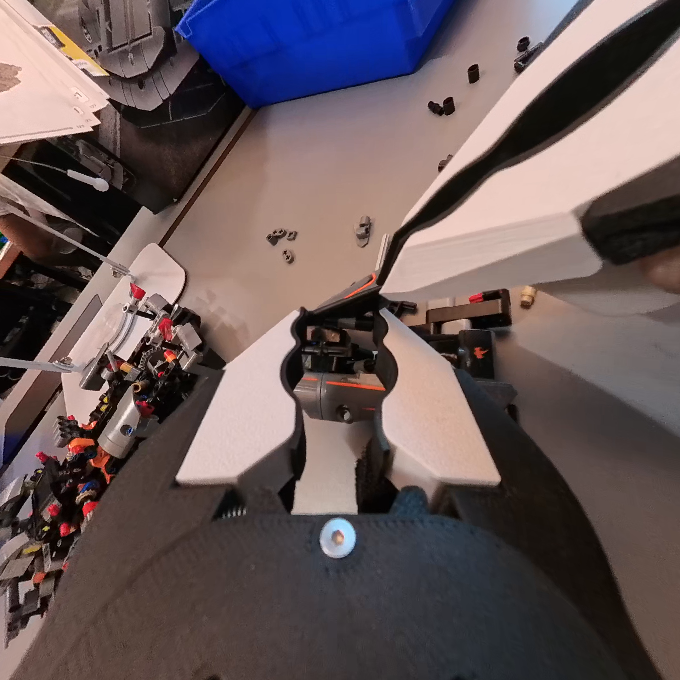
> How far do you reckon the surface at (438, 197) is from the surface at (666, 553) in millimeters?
137
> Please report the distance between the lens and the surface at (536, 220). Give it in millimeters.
51
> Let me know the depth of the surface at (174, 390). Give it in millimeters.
235
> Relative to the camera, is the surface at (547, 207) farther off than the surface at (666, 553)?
no
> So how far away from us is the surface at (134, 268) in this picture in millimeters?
402
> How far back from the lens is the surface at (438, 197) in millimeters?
81
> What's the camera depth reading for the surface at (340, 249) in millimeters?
219
